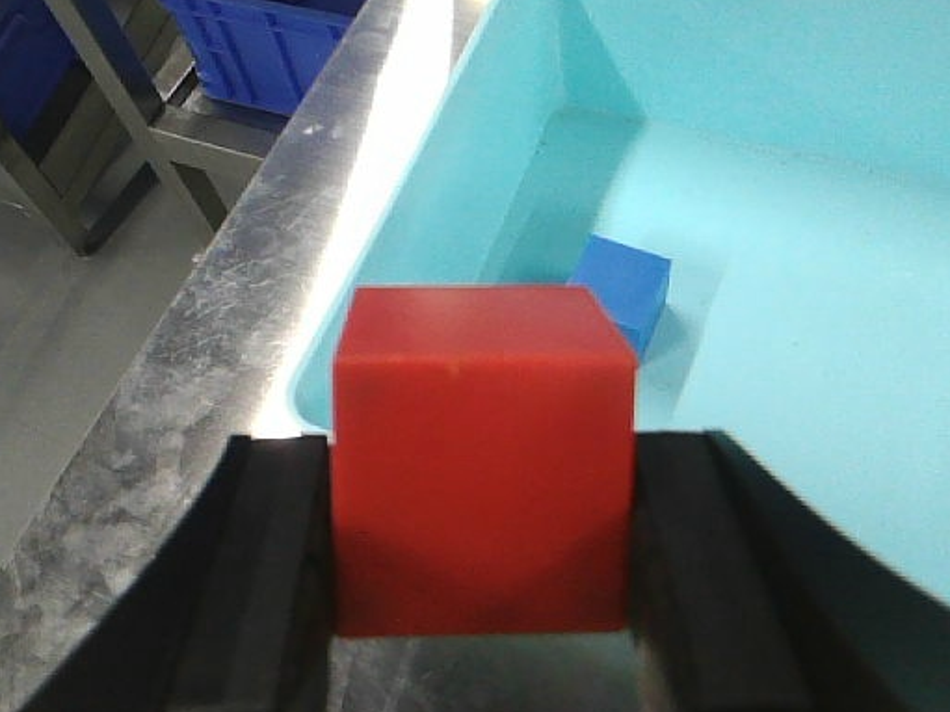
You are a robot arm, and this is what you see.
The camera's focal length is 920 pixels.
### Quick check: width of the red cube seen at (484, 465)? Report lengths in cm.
3.3 centimeters

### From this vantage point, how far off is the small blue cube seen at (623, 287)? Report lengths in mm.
353 millimeters

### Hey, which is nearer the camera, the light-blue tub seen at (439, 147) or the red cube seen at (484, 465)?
the red cube

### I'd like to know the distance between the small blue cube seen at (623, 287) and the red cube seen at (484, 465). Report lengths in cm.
25.8 centimeters

